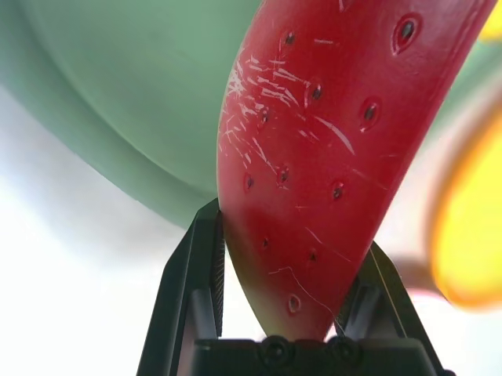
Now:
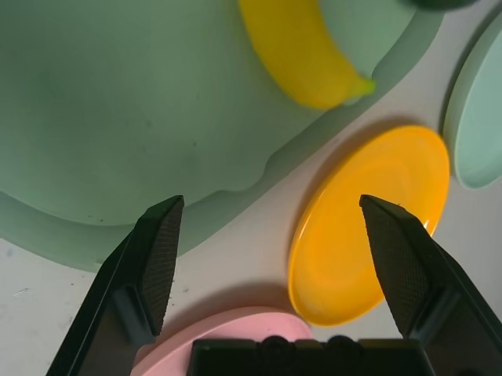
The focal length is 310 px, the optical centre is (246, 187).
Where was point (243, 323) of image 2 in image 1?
hidden
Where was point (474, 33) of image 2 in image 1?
out of view
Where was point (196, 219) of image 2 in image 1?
hidden
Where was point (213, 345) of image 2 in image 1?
on the gripper
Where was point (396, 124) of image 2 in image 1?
out of view
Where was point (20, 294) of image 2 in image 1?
hidden
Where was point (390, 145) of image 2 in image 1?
out of view
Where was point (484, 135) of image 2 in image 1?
out of view
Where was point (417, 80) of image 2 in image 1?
out of view
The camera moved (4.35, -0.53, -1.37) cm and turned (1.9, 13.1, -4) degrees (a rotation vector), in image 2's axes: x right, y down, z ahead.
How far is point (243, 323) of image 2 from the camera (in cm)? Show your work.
In image 1: hidden, so can't triangulate
Estimated depth ≈ 22.8 cm
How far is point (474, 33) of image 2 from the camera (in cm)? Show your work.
In image 1: out of view, so can't triangulate
Estimated depth ≈ 24.4 cm
